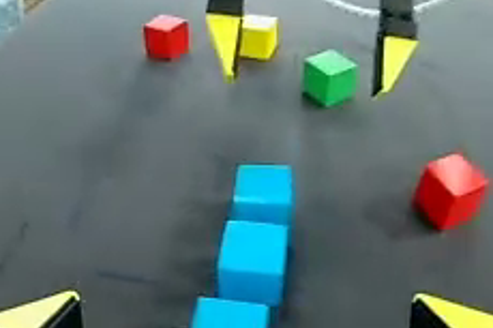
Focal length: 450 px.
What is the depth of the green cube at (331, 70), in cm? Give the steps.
Actual span ≈ 4.5 cm
Opposite edges: (331, 50), (331, 106)
Span in pixels = 106 - 50 = 56 px
Depth = focal length × actual span / span in pixels = 450 × 4.5 / 56 = 36.2 cm
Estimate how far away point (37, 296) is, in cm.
21.8
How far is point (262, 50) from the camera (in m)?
0.405
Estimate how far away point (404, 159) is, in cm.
30.3
